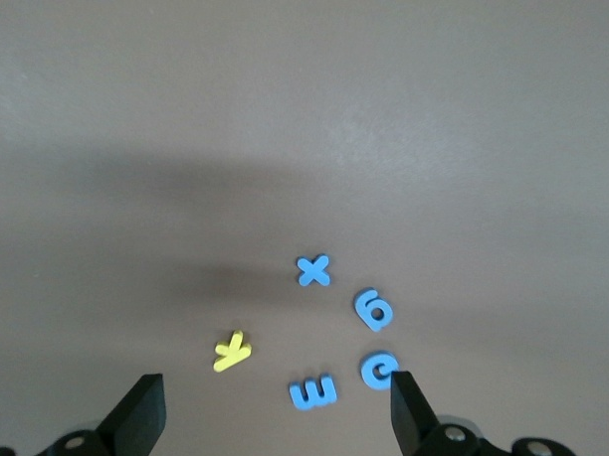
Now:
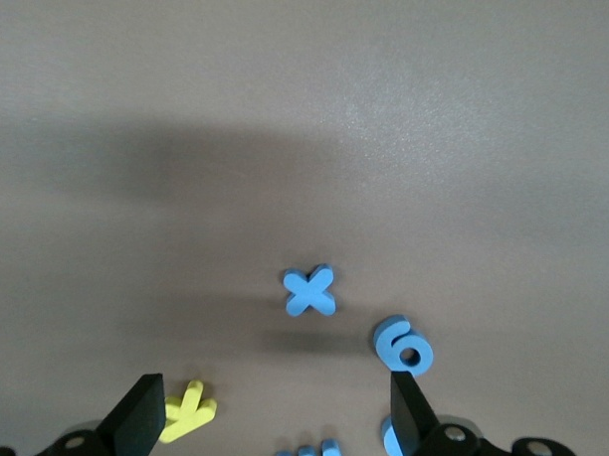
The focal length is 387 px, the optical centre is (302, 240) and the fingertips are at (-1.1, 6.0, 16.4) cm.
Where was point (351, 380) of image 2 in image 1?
[340, 331]
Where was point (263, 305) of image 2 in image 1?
[283, 279]
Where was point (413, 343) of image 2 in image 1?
[379, 305]
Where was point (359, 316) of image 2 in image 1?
[345, 287]
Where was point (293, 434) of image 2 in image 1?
[301, 369]
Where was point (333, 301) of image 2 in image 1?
[329, 277]
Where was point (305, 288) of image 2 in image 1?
[311, 268]
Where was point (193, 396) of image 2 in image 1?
[237, 339]
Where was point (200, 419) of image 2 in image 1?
[241, 355]
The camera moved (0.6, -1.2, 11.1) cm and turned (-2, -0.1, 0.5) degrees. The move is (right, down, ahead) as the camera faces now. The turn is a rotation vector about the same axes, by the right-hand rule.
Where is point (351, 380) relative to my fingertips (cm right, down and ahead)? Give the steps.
Match in image 1: (340, 331)
Lens distortion: small
Without the rotation = (340, 331) rotated by (2, 0.1, -0.5) degrees = (341, 317)
Disparity in y = 317 - 380 = -63 px
Pixels from centre = 317 - 240 = 77 px
Depth = (focal length * move down - pixels from centre * move ahead) / disparity = (387 * (-1.2) - 77 * 11.1) / (-63) = (-464.4 - 854.7) / (-63) = -1319.1 / (-63) = 20.9 cm
Right of the camera = (x - centre x) * depth / focal length = (351 - 302) * 20.9 / 387 = 2.6 cm
Down from the camera = (y - centre y) * depth / focal length = (380 - 240) * 20.9 / 387 = 7.6 cm
Offset = (right, down, depth) - fingertips = (2.6, 7.6, 20.9) - (-1.1, 6.0, 16.4) = (3.7, 1.6, 4.5) cm
Would the fingertips close on that exact spot? no
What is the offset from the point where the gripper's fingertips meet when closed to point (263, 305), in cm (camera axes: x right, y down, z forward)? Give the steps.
Match in image 1: (283, 279)
Lens distortion: small
Without the rotation = (283, 279) rotated by (2, 0.1, -0.5) degrees = (284, 266)
Disparity in y = 266 - 305 = -39 px
Pixels from centre = 266 - 240 = 26 px
Depth = (focal length * move down - pixels from centre * move ahead) / disparity = (387 * (-1.2) - 26 * 11.1) / (-39) = (-464.4 - 288.6) / (-39) = -753 / (-39) = 19.3 cm
Right of the camera = (x - centre x) * depth / focal length = (263 - 302) * 19.3 / 387 = -1.9 cm
Down from the camera = (y - centre y) * depth / focal length = (305 - 240) * 19.3 / 387 = 3.2 cm
Offset = (right, down, depth) - fingertips = (-1.9, 3.2, 19.3) - (-1.1, 6.0, 16.4) = (-0.8, -2.8, 2.9) cm
Would the fingertips close on that exact spot? no
